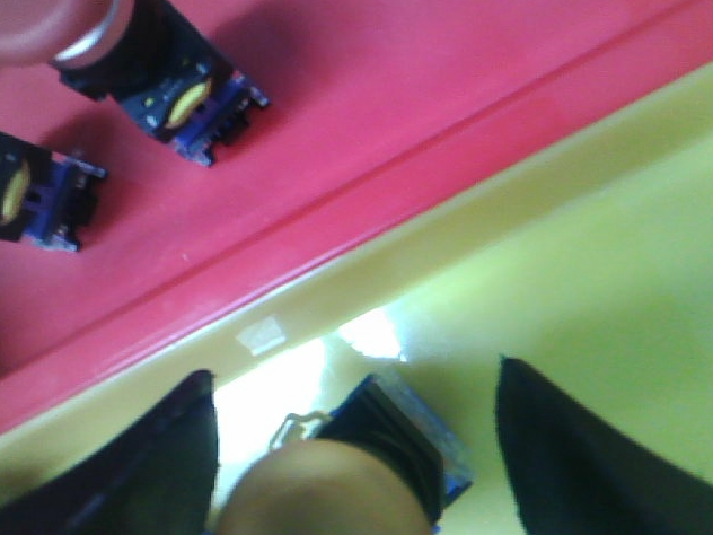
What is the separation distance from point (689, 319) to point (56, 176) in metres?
0.18

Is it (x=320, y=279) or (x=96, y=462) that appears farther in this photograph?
(x=320, y=279)

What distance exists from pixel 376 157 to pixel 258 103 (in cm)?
4.0

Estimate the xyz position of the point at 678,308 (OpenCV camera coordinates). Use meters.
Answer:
(0.085, 0.011, 0.149)

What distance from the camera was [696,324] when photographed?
0.484 ft

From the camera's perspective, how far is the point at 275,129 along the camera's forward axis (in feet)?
0.57

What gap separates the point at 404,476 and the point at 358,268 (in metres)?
0.06

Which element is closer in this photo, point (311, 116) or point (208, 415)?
point (208, 415)

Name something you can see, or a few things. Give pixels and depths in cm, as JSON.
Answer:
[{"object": "red-capped push button", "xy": [129, 54], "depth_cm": 12.4}, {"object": "red plastic tray", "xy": [366, 99], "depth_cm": 16.9}, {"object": "glossy yellow plastic tray", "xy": [581, 247], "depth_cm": 15.5}, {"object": "yellow-capped push button", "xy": [333, 496], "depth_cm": 8.3}]

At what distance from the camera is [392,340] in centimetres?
16.4

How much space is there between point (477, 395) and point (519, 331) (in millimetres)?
22

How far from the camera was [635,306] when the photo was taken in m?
0.15

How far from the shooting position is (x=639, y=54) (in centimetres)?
12.7

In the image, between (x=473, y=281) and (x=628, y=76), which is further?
(x=473, y=281)

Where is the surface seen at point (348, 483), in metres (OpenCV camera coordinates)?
(-0.001, 0.033, 0.085)

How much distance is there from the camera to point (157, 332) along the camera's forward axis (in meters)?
0.15

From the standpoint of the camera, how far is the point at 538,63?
159mm

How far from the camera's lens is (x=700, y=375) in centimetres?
14.7
